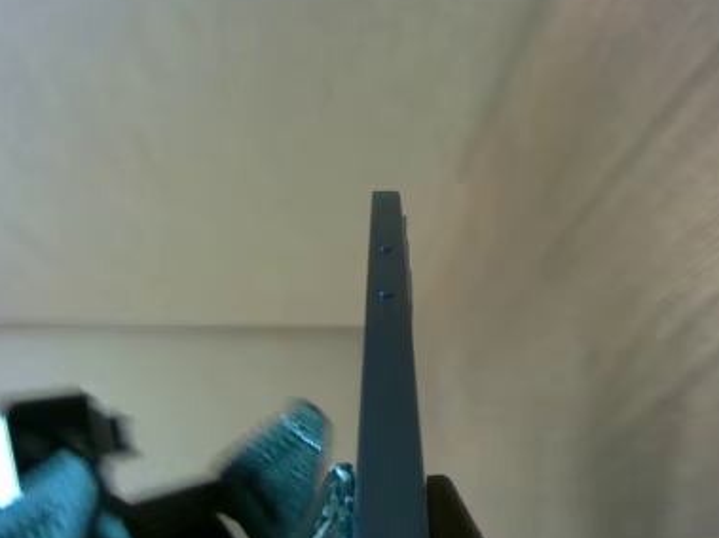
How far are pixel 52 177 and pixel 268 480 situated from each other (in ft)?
1.610

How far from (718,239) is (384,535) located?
0.271 metres

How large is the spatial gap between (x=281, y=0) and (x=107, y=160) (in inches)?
10.35

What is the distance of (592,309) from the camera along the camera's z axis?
0.386 m

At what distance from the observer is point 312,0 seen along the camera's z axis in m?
0.449

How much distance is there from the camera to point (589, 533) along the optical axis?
39.2 cm

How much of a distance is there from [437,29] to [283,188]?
25.0cm

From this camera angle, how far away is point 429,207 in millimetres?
693

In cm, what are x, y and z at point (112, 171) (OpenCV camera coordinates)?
(-24.1, -9.6, 62.7)

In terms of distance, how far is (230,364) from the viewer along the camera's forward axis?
100.3cm

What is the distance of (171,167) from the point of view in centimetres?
62.4

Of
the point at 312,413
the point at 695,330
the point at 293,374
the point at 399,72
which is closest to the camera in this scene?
the point at 312,413

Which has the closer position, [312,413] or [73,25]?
[312,413]

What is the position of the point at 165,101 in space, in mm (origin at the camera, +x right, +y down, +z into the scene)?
(-163, -142, 538)

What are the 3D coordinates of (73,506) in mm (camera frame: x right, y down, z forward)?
(-78, 65, 173)

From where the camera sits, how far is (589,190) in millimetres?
387

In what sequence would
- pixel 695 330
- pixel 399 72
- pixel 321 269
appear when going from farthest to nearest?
pixel 321 269 > pixel 399 72 > pixel 695 330

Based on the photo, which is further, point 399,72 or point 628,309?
point 399,72

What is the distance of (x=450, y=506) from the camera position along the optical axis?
0.078 metres

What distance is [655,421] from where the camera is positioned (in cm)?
32.5

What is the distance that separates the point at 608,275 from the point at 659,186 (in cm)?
7.0

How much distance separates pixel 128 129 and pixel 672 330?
48.0cm

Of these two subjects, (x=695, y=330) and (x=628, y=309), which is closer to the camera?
(x=695, y=330)
